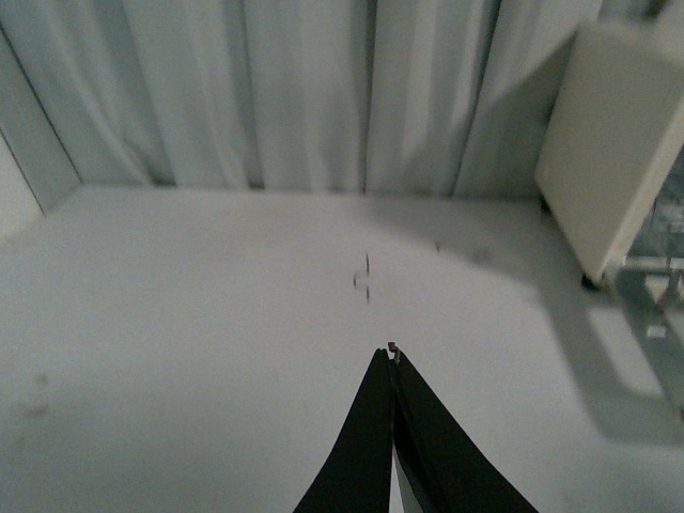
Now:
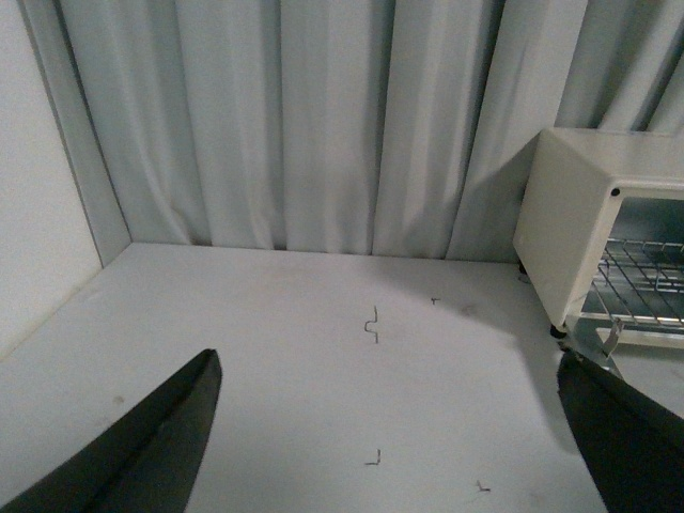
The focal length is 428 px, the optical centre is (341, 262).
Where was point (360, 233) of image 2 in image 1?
[350, 167]
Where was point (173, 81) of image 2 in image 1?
out of view
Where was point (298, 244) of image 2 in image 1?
[277, 181]
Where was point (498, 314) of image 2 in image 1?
[517, 263]
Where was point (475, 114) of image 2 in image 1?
[494, 5]
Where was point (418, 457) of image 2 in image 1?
hidden
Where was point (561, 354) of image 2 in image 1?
[598, 312]
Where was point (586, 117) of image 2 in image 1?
[642, 3]
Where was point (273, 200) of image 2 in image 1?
[242, 128]
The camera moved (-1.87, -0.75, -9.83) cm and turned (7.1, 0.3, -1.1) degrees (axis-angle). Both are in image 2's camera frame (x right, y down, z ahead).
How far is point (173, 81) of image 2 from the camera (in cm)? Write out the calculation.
Same point in image 1: out of view, so can't triangulate
Estimated depth: about 53.5 cm
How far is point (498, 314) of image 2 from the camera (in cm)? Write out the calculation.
Same point in image 1: (517, 263)
Lens distortion: small
With the camera's turn undone = (517, 263) rotated by (-7.1, -0.3, 1.1) degrees = (515, 320)
Parallax in x = 515 - 498 = 17 px
Pixels from centre = 515 - 341 = 174 px
Depth = (focal length * move right - pixels from centre * move ahead) / parallax = (428 * (-1.87) - 174 * (-9.83)) / 17 = (-800.36 - (-1710.42)) / 17 = 910.06 / 17 = 53.5 cm
